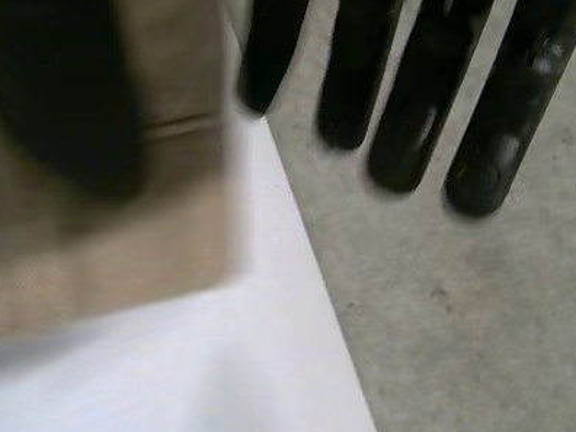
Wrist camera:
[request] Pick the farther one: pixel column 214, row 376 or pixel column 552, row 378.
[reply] pixel column 552, row 378
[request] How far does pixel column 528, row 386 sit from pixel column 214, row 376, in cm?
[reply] 36.6
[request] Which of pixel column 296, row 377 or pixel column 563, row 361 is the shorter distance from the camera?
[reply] pixel column 296, row 377
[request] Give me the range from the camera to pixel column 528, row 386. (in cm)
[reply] 54.4
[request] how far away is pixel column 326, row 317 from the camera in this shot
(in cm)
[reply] 55.5
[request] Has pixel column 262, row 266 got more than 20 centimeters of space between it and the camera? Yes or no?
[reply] yes
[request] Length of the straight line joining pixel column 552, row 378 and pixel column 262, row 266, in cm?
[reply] 31.2
